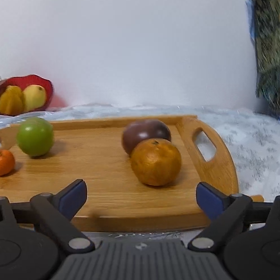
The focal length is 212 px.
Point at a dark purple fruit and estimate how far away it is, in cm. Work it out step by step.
Pixel: (144, 132)
Endpoints: (122, 141), (167, 126)
Size in the image = sqrt((167 - 122)**2 + (141 - 126)**2) = 47 px
Actual size ~ 6.1 cm
Depth = focal length * actual size / size in the image = 212 * 6.1 / 47 = 27.5 cm
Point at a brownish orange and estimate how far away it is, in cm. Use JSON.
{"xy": [156, 163], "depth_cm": 20.7}
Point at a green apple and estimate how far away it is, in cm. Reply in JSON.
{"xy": [35, 136], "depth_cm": 26.6}
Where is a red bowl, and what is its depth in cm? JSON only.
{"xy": [20, 95], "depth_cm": 51.7}
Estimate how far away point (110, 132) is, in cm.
37.3
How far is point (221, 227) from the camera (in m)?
0.066
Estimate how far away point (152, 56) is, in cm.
68.0
